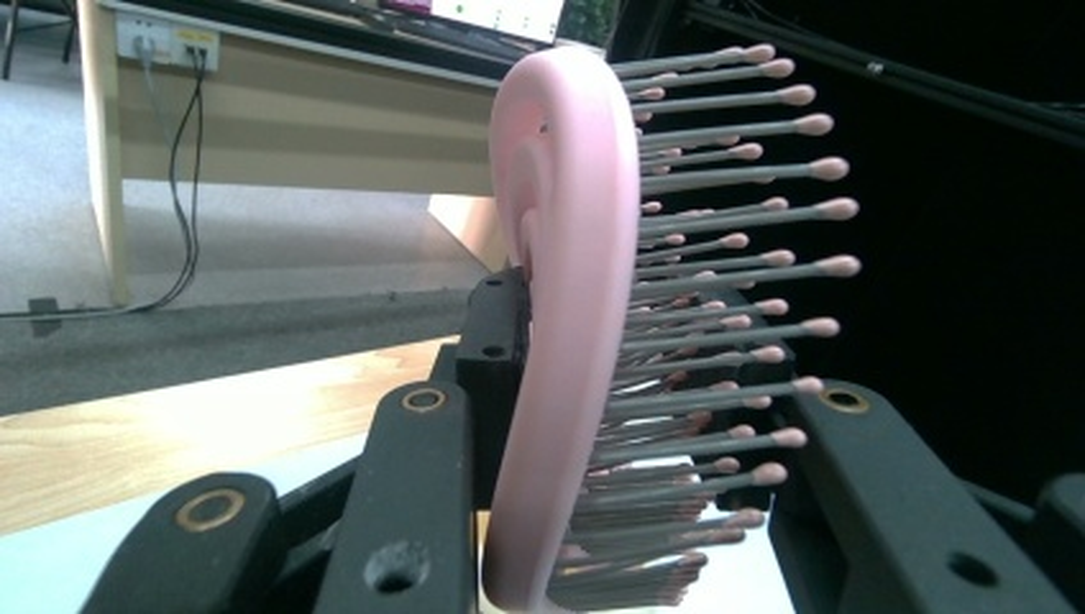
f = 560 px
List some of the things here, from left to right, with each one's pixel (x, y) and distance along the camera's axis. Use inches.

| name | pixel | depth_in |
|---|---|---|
| wooden desk | [65, 461] | 12.2 |
| white power outlet | [170, 42] | 43.1 |
| wooden desk | [280, 111] | 51.1 |

